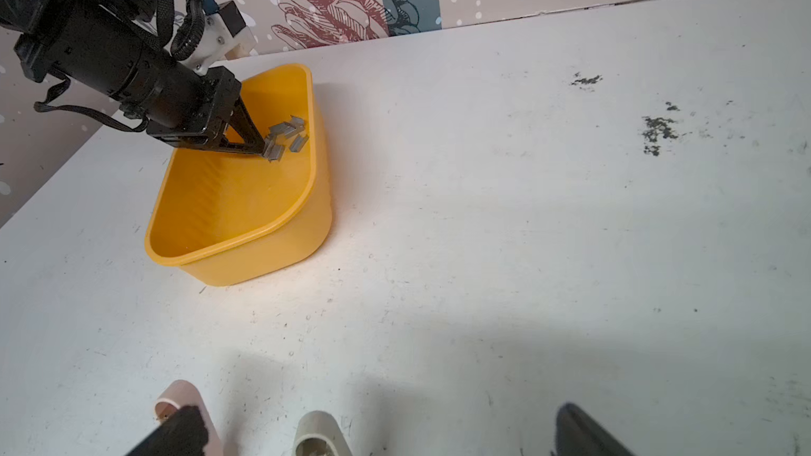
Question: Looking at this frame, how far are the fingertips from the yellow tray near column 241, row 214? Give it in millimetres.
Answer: 335 millimetres.

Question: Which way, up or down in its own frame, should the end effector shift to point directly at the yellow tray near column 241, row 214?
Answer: Down.

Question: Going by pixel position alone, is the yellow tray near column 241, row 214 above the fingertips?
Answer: Yes.

